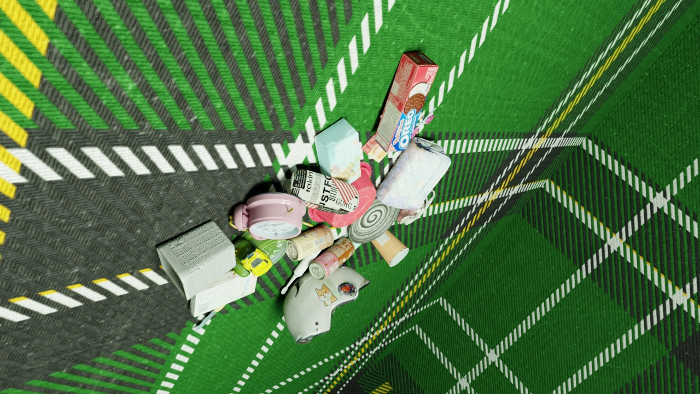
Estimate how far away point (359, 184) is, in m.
1.171
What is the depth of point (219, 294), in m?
1.134
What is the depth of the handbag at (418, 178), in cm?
132.3
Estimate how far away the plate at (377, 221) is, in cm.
143.5
